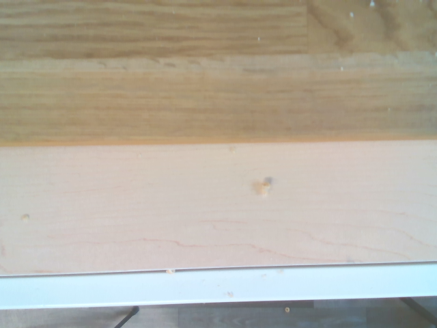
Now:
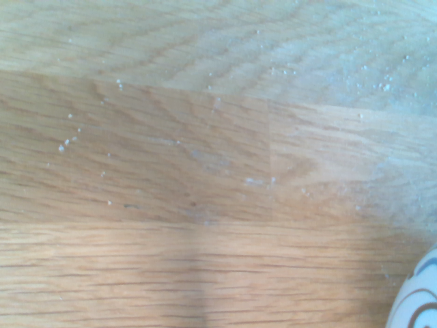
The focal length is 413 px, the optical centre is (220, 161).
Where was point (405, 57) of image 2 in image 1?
out of view
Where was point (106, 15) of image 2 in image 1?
out of view
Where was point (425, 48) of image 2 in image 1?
out of view
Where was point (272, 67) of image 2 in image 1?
out of view
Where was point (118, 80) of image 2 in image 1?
out of view
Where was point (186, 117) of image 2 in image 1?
out of view
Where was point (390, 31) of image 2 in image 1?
out of view
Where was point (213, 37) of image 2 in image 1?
out of view
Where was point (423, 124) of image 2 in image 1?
out of view
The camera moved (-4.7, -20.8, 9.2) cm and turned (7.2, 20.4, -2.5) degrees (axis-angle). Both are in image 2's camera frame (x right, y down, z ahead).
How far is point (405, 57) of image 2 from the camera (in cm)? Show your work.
Same point in image 1: out of view, so can't triangulate
Estimated depth ≈ 18.7 cm
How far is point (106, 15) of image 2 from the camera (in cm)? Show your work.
Same point in image 1: out of view, so can't triangulate
Estimated depth ≈ 14.4 cm
